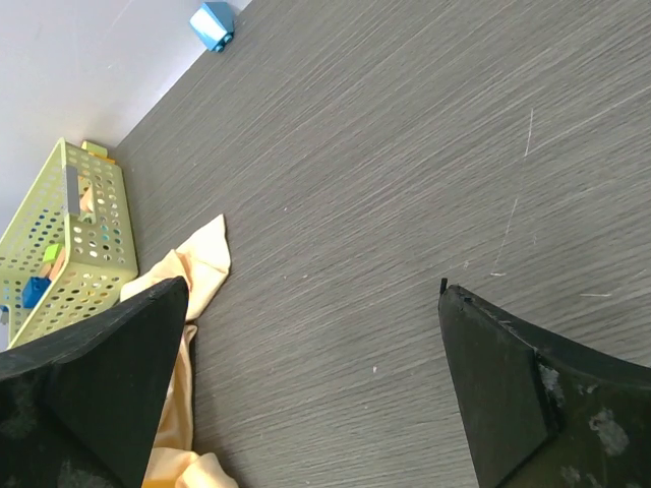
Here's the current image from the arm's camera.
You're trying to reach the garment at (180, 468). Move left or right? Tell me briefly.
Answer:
The garment at (180, 468) lies to the gripper's left.
